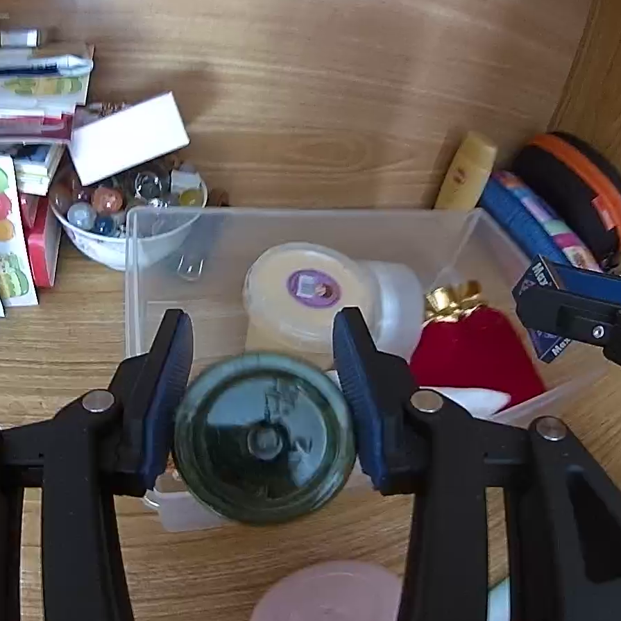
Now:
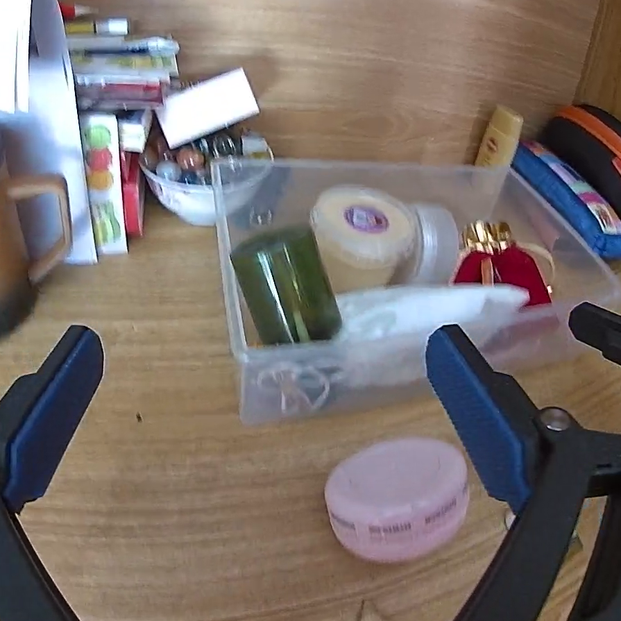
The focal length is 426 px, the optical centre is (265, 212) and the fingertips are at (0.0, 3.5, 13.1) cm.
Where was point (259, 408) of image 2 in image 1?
[179, 514]
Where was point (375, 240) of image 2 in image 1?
[323, 316]
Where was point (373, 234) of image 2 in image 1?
[321, 309]
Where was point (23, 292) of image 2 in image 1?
out of view
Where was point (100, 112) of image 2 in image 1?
out of view
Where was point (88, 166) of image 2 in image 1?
out of view
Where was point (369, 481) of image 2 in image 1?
out of view
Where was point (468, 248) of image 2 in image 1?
[429, 319]
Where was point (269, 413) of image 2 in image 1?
[193, 519]
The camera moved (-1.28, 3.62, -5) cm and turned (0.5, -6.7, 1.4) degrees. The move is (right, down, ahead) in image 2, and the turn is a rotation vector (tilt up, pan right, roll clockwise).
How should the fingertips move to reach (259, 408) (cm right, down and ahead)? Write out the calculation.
In image 1: (179, 514)
Lens distortion: too large to triangulate
Depth ≈ 19.5 cm
Right of the camera ≈ -0.3 cm
Down from the camera ≈ 9.7 cm
From the fingertips = (right, down, depth) − fingertips = (-0.3, 9.7, 19.5) − (0.0, 3.5, 13.1) = (-0.3, 6.2, 6.4) cm
Between the fingers? no
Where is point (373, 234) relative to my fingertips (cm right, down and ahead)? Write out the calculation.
In image 1: (321, 309)
Lens distortion: small
Without the rotation = (321, 309) rotated by (-0.5, 6.7, -1.4) degrees = (375, 313)
Parallax in y = 313 − 234 = 79 px
Pixels from centre = 313 − 212 = 101 px
Depth = (focal length × move down − pixels from centre × move ahead) ÷ parallax = (426 × 3.62 − 101 × (-5)) ÷ 79 = (1542.12 − (-505)) ÷ 79 = 2047.12 ÷ 79 = 25.9 cm
Right of the camera ≈ 6.7 cm
Down from the camera ≈ 1.4 cm
From the fingertips = (right, down, depth) − fingertips = (6.7, 1.4, 25.9) − (0.0, 3.5, 13.1) = (6.7, -2.1, 12.8) cm
Between the fingers? no
